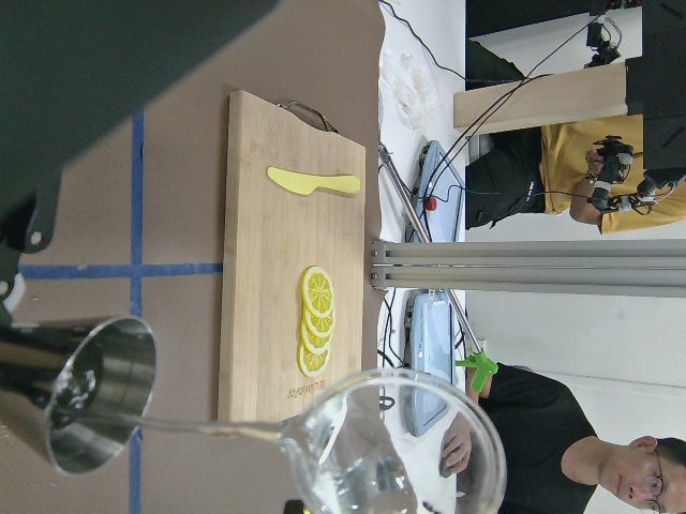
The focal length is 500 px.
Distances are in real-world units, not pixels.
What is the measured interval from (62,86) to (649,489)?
1546mm

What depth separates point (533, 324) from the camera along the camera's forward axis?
244.5 centimetres

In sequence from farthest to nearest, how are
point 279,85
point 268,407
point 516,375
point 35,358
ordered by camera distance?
point 516,375
point 279,85
point 268,407
point 35,358

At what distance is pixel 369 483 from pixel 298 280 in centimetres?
40.1

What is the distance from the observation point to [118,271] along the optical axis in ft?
1.252

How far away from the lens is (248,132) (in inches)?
18.85

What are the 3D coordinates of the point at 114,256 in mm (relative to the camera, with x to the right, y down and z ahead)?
(-176, 1, 379)

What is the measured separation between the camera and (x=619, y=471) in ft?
4.306

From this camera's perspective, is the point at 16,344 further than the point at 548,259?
No

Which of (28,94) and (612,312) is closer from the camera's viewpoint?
(28,94)

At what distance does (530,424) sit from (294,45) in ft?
4.452

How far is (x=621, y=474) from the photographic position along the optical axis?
1.304 metres

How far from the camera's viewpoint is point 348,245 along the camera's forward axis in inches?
24.90

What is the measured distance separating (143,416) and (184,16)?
126 millimetres

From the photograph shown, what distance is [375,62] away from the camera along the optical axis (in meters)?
0.732

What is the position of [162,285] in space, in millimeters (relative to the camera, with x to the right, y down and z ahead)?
(-153, 25, 416)

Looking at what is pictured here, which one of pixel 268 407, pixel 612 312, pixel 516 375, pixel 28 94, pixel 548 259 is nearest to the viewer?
pixel 28 94

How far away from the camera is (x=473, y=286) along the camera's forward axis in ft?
2.062

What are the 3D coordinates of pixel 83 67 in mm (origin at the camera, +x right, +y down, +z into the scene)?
(-60, -43, 113)

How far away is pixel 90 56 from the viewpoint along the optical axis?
11.3cm

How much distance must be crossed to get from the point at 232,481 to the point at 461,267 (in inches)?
14.34

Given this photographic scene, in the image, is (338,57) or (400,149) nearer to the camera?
(338,57)

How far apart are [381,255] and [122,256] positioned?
382 millimetres
